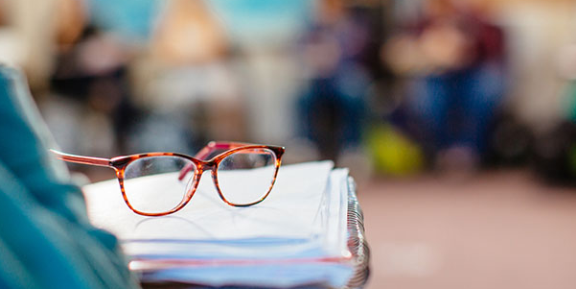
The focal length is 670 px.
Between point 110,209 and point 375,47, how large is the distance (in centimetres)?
401

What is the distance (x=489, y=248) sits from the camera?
2.57 m

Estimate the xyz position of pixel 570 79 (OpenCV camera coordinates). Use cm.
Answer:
(164, -38, 385)

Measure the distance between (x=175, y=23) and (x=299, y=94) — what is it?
3.99ft

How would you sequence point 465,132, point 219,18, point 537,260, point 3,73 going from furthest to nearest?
1. point 219,18
2. point 465,132
3. point 537,260
4. point 3,73

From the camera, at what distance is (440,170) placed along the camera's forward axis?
4312 mm

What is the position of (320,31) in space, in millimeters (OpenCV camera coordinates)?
(212, -735, 4355)

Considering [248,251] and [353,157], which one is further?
[353,157]

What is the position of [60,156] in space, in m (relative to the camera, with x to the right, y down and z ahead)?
(-0.21, 0.01, 0.63)

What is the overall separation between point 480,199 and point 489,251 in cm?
97

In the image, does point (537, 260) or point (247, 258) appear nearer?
point (247, 258)

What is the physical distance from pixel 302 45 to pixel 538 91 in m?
1.87

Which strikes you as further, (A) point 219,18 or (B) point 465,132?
(A) point 219,18

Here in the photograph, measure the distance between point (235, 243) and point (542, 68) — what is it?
492 cm

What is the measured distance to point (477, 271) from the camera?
2.29m

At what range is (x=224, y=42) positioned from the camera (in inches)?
198

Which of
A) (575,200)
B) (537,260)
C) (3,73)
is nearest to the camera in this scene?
(3,73)

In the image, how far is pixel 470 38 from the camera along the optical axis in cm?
431

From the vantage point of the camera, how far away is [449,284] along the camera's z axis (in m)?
2.17

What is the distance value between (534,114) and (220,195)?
479cm

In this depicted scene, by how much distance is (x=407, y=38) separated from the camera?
4.53 metres

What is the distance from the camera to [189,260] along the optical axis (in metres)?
0.49

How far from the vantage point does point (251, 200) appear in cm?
60
